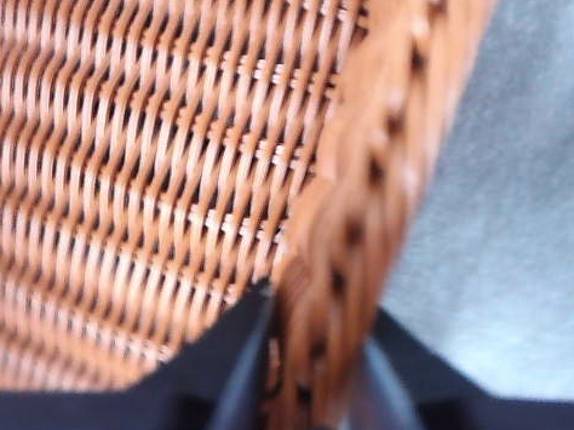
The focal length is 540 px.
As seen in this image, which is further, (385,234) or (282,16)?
(282,16)

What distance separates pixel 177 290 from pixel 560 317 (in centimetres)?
10.6

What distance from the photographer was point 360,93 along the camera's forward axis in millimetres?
93

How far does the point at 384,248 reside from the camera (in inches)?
3.61

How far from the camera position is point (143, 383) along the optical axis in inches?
3.37

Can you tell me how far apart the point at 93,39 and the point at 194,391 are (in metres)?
0.13

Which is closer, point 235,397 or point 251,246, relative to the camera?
point 235,397

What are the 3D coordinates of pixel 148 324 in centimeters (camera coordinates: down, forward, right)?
(3.2, 16.5, -4.1)

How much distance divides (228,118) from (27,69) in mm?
69

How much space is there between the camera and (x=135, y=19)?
16.4 centimetres

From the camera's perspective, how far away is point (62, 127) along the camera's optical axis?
0.17 metres

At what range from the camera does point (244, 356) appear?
9.2 centimetres

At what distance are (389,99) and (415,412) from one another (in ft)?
0.15

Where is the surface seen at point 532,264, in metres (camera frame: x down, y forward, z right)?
(0.013, 0.145, 0.066)

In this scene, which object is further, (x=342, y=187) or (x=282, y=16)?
(x=282, y=16)

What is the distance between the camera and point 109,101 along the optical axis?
165mm

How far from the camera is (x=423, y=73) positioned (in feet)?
0.28
